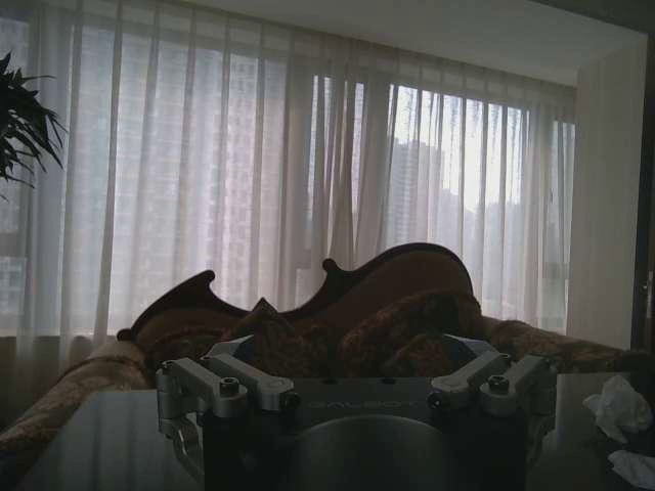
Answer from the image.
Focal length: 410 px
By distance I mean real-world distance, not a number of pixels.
how far apart the spot at pixel (505, 119) and the spot at pixel (639, 294)
Answer in a sentence. My estimate is 1.51 metres.
How far off is the spot at pixel (75, 251) from whoever took this picture? Tell me briefly. Looks like 2.12 metres.
depth from camera for the spot at pixel (505, 79)
Answer in a sentence. The depth is 2.91 metres.
The spot at pixel (528, 238) or the spot at pixel (639, 294), farther from camera? Tell me briefly. The spot at pixel (528, 238), I'd say.
How far does the spot at pixel (590, 225) lie from the point of view of this shot? Tell me briefly. About 2.32 metres from the camera.
quick check: the spot at pixel (47, 274) or the spot at pixel (505, 119) closer to cam? Tell me briefly. Closer: the spot at pixel (47, 274)
How long would a straight line from the spot at pixel (47, 274) to the spot at pixel (528, 238) be? Answer in a sentence. The distance is about 3.10 metres.
